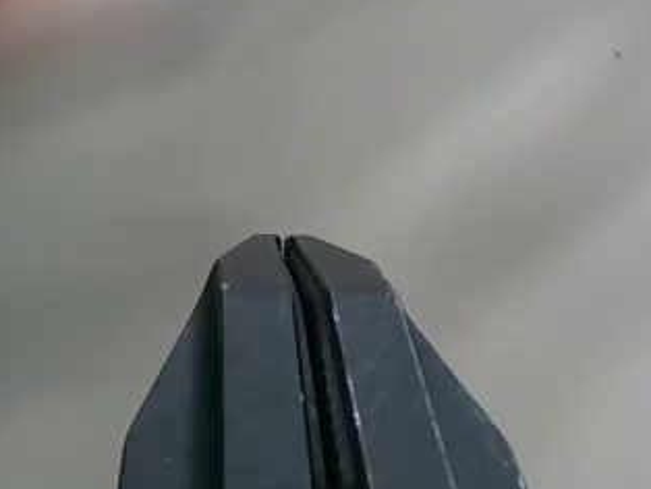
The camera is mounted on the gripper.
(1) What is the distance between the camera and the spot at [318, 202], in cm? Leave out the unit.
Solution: 14.3
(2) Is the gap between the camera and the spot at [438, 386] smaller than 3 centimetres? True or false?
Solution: False
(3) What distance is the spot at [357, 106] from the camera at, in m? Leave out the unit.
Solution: 0.160
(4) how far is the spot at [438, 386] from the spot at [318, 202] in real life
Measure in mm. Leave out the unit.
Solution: 76
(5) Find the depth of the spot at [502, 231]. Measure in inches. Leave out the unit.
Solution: 5.5
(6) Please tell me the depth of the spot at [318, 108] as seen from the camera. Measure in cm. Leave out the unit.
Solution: 16.0
